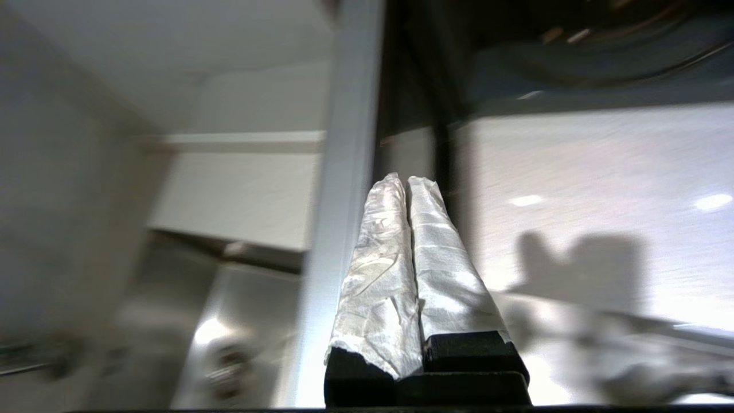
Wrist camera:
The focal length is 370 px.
distance from camera to the spot at pixel column 112, row 142? Use centimetres. Leave out the unit. 76.6
What depth would a depth sensor at the camera report for the spot at pixel column 558, row 158? Use centimetres. Leave out the unit. 43.8
Find which of the spot at pixel column 494, row 124 and the spot at pixel column 654, row 137 lies farther from the camera. spot at pixel column 494, row 124
Straight-line distance, the spot at pixel column 519, row 325 to the spot at pixel column 654, row 137? Use centimetres. Leave out the unit. 25.3
Along the viewing direction, how far away is the spot at pixel column 519, row 325? Use centimetres. Leave out the unit. 40.5
